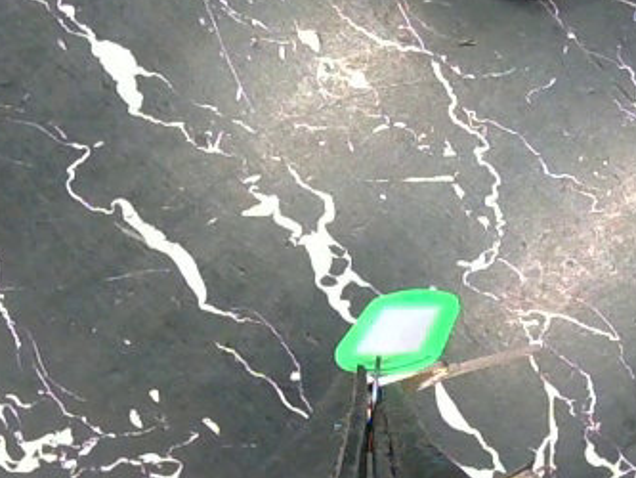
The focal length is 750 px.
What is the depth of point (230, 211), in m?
0.275
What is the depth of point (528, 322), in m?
0.285
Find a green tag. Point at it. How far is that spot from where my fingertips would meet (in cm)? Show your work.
Where the fingertips would meet: at (364, 395), depth ~ 14.9 cm
Green tag: at (402, 331), depth ~ 15.2 cm
Forward = object depth - fingertip depth = 15.2 - 14.9 = 0.3 cm
Right of the fingertips ~ 0.8 cm
Down from the fingertips ~ -1.2 cm
Distance = sqrt(forward**2 + right**2 + down**2) = sqrt(0.3**2 + 0.8**2 + (-1.2)**2) = 1.5 cm
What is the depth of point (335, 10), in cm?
26.8
